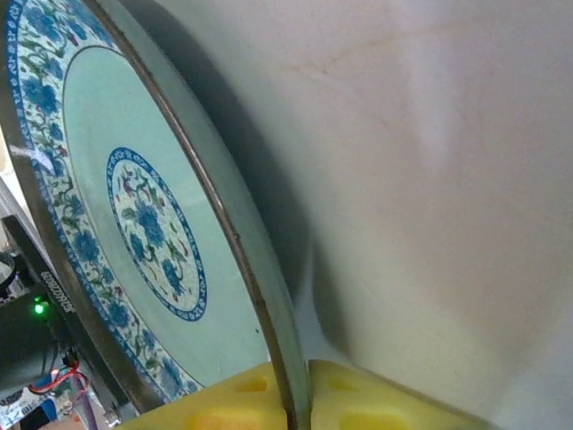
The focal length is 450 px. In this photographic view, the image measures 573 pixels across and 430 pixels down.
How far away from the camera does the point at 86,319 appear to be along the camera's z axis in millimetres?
192

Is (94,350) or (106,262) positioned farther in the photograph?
(94,350)

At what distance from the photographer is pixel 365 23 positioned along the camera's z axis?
0.06 metres

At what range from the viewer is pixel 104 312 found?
0.605 feet

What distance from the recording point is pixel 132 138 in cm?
11.4

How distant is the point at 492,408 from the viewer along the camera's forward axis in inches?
2.50

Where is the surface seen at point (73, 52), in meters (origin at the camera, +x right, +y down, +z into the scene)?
(-0.054, -0.041, 0.115)

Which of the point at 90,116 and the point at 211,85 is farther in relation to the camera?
the point at 90,116

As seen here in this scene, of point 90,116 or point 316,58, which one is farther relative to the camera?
point 90,116

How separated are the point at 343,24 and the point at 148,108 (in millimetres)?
57

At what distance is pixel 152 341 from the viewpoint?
0.556ft

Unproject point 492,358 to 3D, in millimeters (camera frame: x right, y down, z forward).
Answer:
(28, 20, 60)

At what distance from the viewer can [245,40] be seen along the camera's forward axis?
0.240 feet

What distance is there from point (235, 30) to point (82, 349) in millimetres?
298

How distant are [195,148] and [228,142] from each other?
0.03 metres

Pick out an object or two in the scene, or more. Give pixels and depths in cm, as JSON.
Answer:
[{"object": "plate", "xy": [126, 212], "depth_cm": 13.8}]

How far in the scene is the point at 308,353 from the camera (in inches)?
3.79

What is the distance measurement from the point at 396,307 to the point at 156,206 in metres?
0.07
